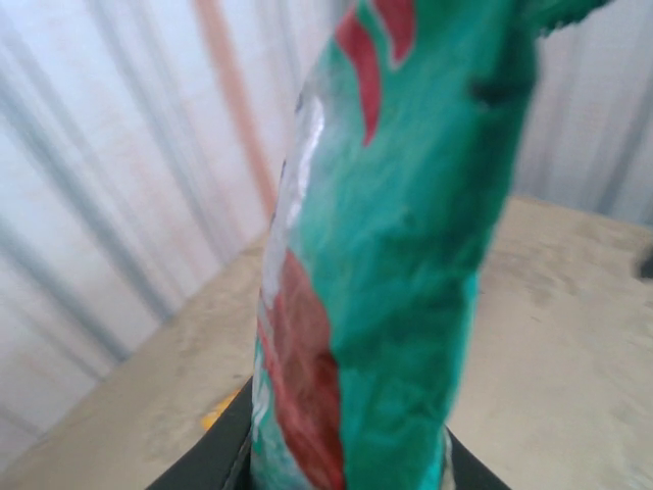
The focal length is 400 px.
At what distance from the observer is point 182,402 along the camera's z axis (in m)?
0.52

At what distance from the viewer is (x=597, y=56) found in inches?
22.19

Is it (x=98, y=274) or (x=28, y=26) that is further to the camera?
(x=98, y=274)

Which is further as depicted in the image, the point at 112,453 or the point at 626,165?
the point at 626,165

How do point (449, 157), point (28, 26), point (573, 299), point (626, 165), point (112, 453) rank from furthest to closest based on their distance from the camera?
1. point (626, 165)
2. point (573, 299)
3. point (112, 453)
4. point (28, 26)
5. point (449, 157)

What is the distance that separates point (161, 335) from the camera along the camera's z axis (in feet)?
1.99

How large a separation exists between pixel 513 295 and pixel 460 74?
0.57 metres

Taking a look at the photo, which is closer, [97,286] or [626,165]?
[97,286]

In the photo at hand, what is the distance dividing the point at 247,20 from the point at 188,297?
17.05 inches

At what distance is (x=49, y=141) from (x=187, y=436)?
1.234ft

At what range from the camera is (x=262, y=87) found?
63.6 cm

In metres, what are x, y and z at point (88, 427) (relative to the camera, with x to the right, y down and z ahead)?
(-0.308, 0.243, 0.517)

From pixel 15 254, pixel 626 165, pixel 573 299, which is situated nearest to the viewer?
pixel 15 254

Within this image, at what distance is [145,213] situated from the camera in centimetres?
54.2

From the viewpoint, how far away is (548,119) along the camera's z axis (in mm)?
655

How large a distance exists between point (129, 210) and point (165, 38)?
0.22 meters

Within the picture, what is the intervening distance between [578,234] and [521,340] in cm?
22.6

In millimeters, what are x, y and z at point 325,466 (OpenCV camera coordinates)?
(1, 36, 64)

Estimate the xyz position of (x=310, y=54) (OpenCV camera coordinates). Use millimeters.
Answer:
(-21, -333, 702)

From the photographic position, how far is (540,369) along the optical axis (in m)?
0.48

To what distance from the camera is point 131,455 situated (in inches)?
18.98

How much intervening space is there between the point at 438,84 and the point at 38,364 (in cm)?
59.3

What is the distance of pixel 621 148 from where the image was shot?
0.62 metres
